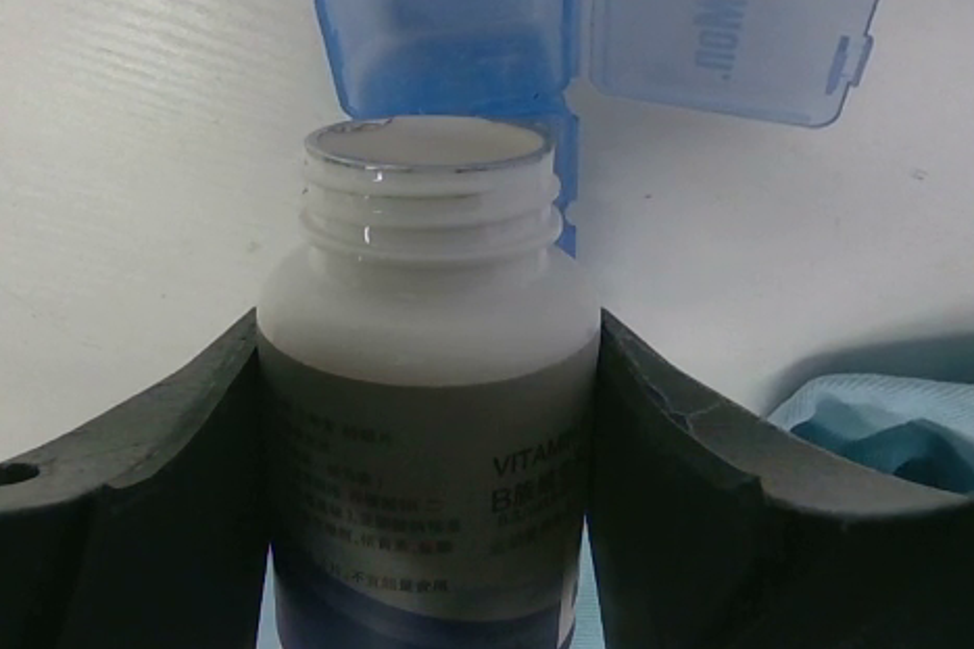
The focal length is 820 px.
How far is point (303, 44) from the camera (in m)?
0.151
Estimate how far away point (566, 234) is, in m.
0.191
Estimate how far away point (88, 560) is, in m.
0.062
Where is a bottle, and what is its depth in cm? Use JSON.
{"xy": [430, 328], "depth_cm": 9.8}
